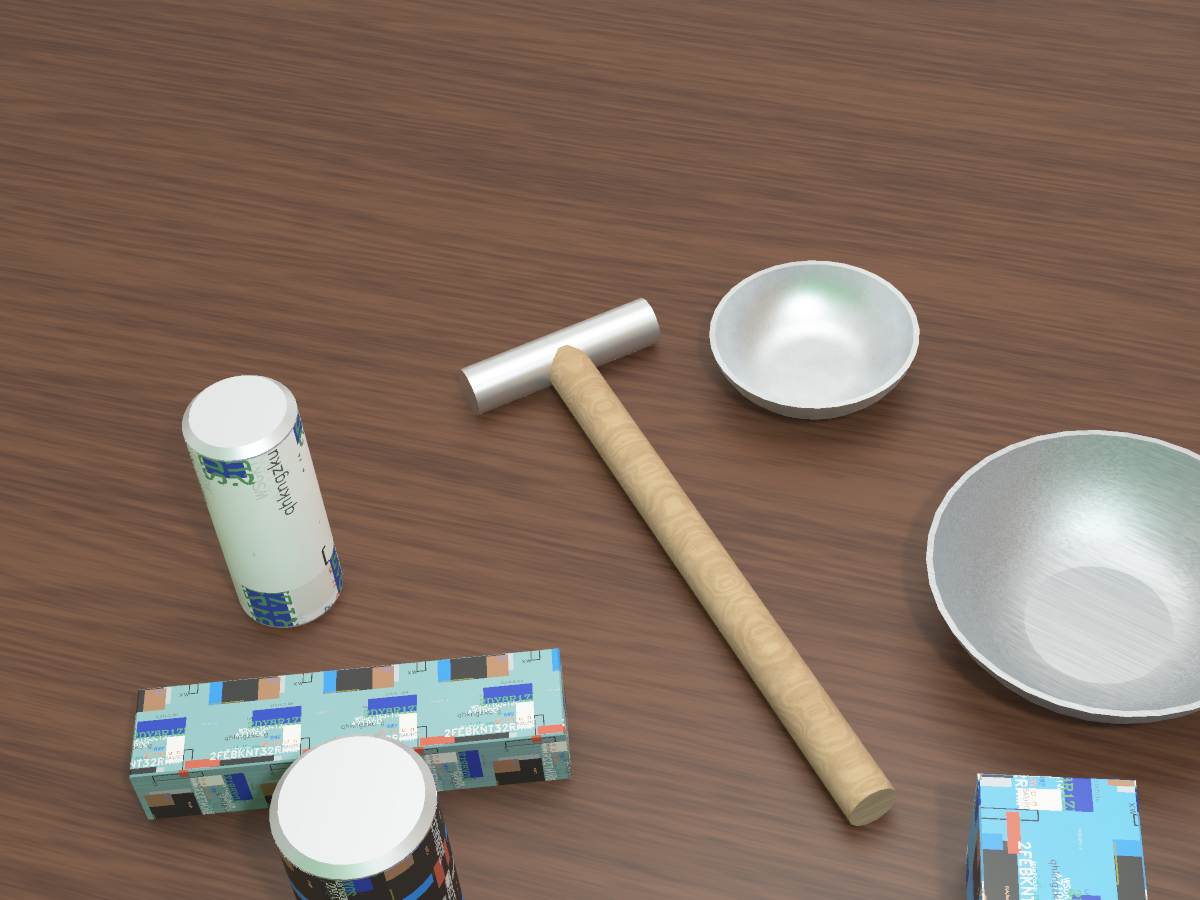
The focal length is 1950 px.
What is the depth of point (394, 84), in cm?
126.2
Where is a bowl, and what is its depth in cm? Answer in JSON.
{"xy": [1078, 573], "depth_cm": 95.7}
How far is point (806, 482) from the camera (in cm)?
101.3
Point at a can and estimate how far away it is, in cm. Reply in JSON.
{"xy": [264, 499], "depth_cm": 89.7}
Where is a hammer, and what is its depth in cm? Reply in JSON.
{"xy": [685, 537], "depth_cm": 96.3}
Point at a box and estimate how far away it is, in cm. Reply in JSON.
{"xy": [293, 714], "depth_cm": 89.2}
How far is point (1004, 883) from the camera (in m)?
0.77
